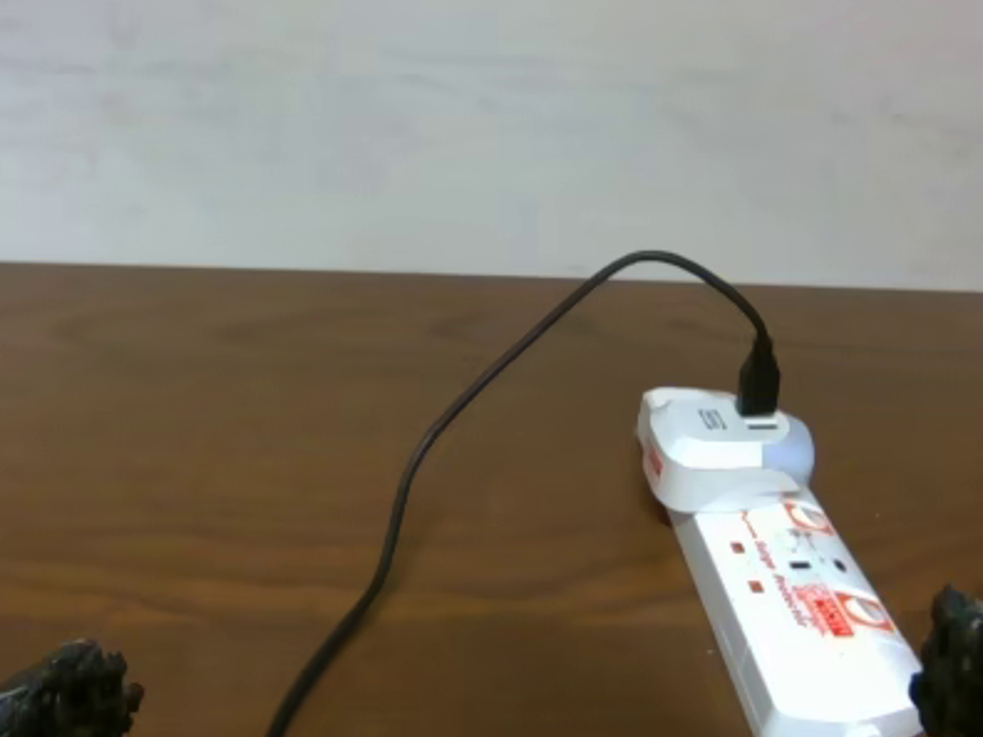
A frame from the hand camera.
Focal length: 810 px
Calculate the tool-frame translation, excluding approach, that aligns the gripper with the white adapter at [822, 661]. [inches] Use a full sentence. In the gripper's frame, pointing the fingers straight at the white adapter at [822, 661] calls for a shift of 4.5 in to the right and 5.0 in down.
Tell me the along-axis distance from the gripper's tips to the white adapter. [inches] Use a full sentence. Along the gripper's pointing direction, the white adapter lies ahead of the fingertips by 5.7 in.
